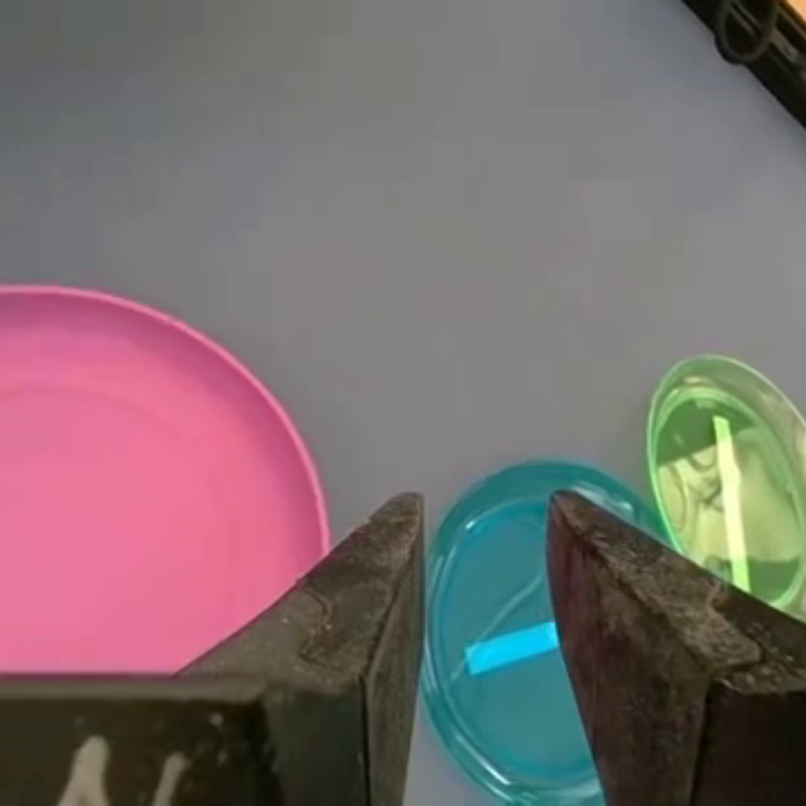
> If the goal is clearance from the blue plate near (500, 704), is the correct sideways move for the gripper right or left?
Left
> As the camera sees it, how much left or right, up or down, and forward or back does the pink plate near (12, 495) need to travel to get to the blue plate near (500, 704)?
Right 173mm, down 92mm and forward 52mm
